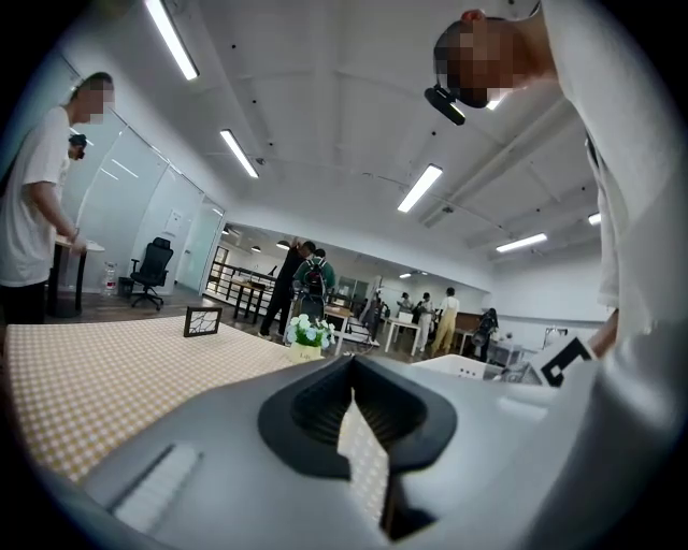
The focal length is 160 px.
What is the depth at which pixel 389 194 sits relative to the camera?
344.6cm

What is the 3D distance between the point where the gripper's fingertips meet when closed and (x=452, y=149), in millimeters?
3084

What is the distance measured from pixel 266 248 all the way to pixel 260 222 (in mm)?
1705

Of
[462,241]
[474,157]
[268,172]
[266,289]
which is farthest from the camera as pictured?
[462,241]

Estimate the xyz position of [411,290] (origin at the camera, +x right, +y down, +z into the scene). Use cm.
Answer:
(193.3, 48.6, 463.5)

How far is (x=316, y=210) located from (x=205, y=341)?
372.6cm

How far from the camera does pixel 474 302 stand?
4.223m

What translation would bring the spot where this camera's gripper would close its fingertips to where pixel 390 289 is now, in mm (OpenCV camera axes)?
(1284, 390, 4506)

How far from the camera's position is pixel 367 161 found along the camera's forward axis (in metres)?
2.746

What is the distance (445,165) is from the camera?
2183 mm

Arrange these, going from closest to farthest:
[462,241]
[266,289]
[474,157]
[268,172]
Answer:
1. [474,157]
2. [266,289]
3. [268,172]
4. [462,241]

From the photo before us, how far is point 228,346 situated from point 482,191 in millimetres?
3684

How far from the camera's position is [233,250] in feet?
16.513

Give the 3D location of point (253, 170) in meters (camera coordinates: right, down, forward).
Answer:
(-1.665, -1.865, 2.363)

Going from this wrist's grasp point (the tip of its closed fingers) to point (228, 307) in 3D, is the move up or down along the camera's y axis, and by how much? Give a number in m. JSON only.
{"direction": "down", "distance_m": 0.692}

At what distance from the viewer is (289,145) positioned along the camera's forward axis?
2623mm

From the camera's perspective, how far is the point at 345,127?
2.093 meters

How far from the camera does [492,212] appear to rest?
2.519 metres

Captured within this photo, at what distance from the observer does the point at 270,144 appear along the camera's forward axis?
2617 millimetres

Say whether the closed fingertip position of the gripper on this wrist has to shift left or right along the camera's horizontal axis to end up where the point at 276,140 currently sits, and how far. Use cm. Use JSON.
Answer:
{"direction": "left", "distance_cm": 137.9}

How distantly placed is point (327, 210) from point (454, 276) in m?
3.630

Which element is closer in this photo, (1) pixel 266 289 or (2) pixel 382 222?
(1) pixel 266 289

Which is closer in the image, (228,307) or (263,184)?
(228,307)

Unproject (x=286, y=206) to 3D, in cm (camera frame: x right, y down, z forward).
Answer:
(-146.6, -165.8, 365.6)

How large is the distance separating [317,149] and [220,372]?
3582mm

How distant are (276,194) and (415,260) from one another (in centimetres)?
381.9

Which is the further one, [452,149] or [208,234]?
[208,234]
